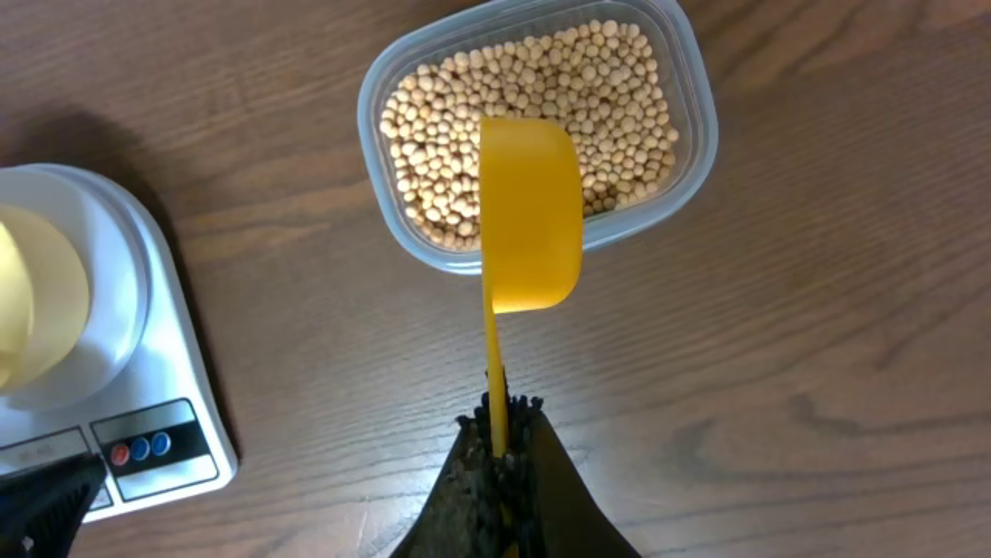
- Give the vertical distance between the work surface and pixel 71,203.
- Its height is 1.6 inches.
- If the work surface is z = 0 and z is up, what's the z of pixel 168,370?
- Its height is 0.9 inches.
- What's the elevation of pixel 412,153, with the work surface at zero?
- Its height is 2.5 inches.
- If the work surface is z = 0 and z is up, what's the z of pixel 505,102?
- Its height is 2.1 inches.
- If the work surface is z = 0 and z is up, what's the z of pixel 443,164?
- Its height is 2.3 inches.
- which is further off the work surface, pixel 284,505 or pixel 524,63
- Pixel 524,63 is higher.
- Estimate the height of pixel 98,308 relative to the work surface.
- Its height is 1.5 inches.
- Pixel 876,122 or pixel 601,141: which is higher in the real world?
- Pixel 601,141 is higher.
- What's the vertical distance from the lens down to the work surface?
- The camera is at 12.1 inches.
